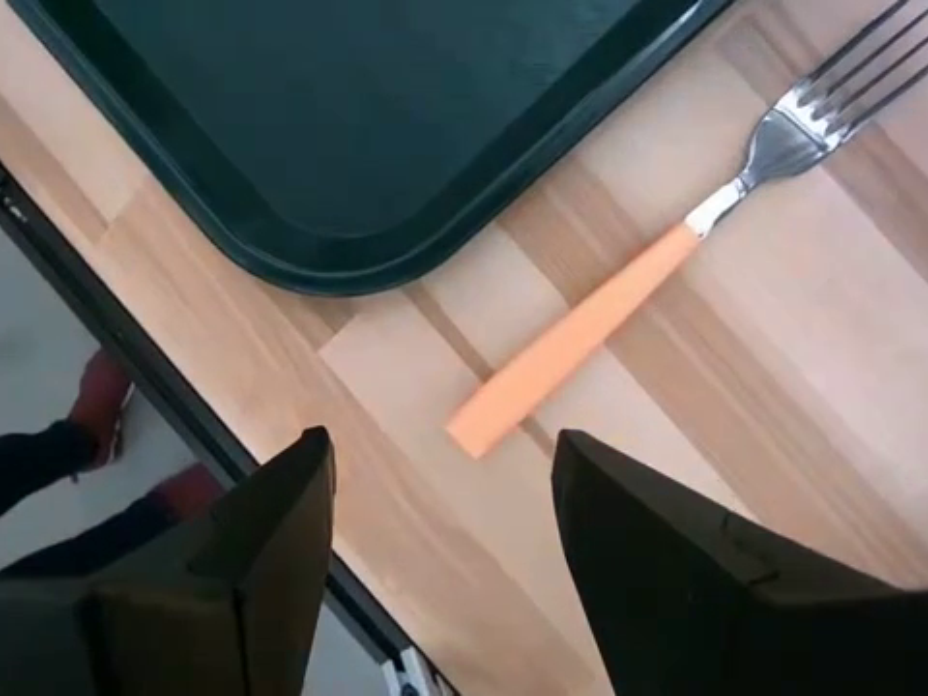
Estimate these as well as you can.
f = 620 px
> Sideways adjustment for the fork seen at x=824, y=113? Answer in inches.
5.4 in right or so.
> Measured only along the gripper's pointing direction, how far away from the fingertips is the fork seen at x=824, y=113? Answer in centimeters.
Approximately 12.7 cm.
